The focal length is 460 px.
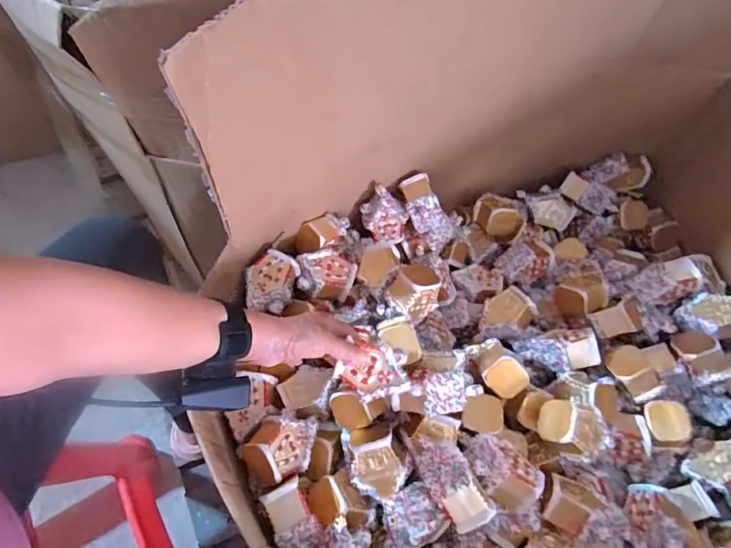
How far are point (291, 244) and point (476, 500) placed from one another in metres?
0.408

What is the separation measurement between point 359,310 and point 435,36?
357mm

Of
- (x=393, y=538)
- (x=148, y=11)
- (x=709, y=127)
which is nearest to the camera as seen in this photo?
(x=148, y=11)

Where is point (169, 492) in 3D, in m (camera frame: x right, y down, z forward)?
(-0.394, 0.437, 0.880)

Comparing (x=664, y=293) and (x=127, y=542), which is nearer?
(x=664, y=293)

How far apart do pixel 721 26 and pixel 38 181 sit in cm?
147.1

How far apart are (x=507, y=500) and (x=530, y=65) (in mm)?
587

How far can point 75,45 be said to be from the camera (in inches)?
17.40

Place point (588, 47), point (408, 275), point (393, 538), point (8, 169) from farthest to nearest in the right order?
point (8, 169), point (588, 47), point (408, 275), point (393, 538)

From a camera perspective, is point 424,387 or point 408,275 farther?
point 408,275

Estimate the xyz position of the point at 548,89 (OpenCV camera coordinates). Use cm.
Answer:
(28.4, -28.9, 74.4)

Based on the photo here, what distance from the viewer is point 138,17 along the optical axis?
42.0 cm

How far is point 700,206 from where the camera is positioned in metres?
0.827

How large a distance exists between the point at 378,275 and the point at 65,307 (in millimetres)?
443

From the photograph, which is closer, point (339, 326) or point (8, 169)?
point (339, 326)

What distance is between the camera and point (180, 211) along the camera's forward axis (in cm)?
67.0

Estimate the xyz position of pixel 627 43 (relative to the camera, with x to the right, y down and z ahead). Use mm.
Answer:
(382, -339, 707)

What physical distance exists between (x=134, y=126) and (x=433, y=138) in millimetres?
424

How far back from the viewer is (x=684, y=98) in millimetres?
775

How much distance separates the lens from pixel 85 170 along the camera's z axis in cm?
117.0

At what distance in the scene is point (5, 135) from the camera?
112.6cm

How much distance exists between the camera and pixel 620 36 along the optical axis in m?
0.695

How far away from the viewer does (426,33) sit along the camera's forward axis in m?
0.539
